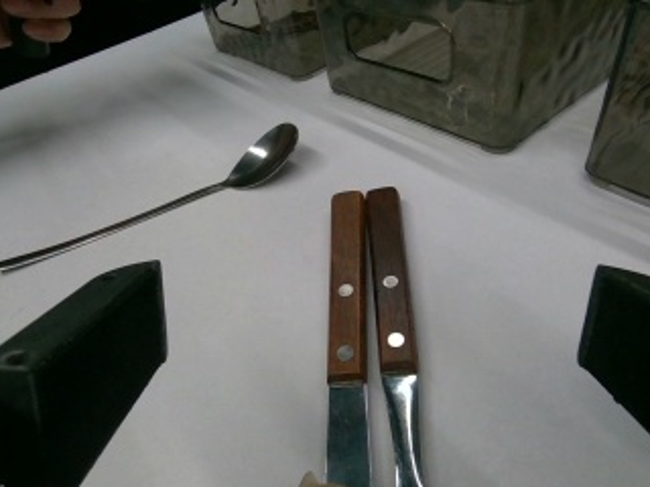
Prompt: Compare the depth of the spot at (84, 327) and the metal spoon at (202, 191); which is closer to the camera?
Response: The spot at (84, 327), I think.

